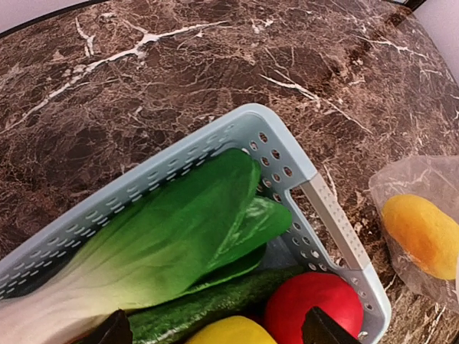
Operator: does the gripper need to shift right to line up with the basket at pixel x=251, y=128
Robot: Yes
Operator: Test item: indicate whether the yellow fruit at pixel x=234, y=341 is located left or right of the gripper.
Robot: right
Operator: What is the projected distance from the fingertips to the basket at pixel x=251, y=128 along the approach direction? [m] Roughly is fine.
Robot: 0.12
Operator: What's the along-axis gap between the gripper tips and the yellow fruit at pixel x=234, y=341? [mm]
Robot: 25
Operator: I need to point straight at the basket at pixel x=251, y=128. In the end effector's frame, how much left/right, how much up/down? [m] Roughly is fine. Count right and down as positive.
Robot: 0.02, -0.05
